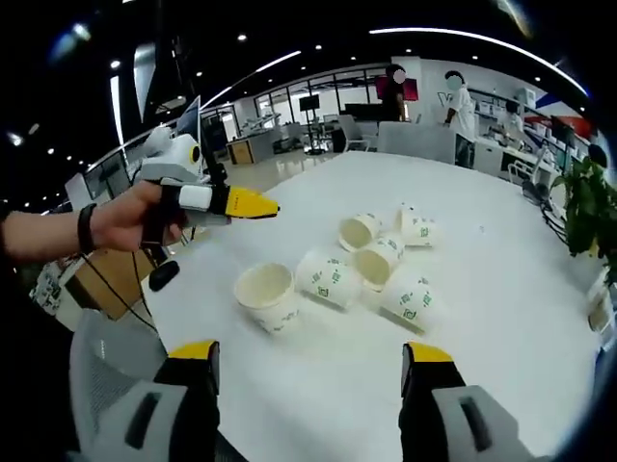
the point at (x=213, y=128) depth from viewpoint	4.629 meters
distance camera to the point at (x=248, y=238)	0.481 meters
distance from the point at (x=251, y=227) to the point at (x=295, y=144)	4.923 meters
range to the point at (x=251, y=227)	0.523 meters
